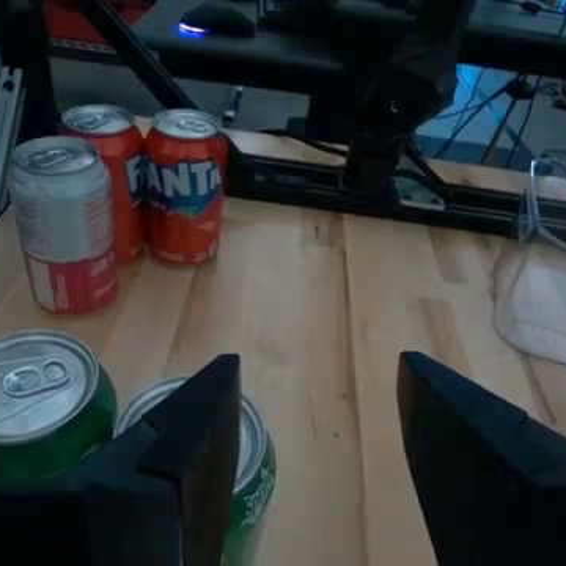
Prompt: How far apart are the fingertips and the green can @ x=257, y=455 (inches)? Just the number.
Response: 3.4

Prompt: the move, not forward, that aims the claw at the red soda can @ x=60, y=181 (inches)? Just the number. Use signs: + is left and down.
Response: +5.5, -0.1

Prompt: Is the red soda can @ x=60, y=181 beyond where the jaws end up after a 23 inches advance along their pointing direction? Write 1 for yes and 0 for no.
Response: 0

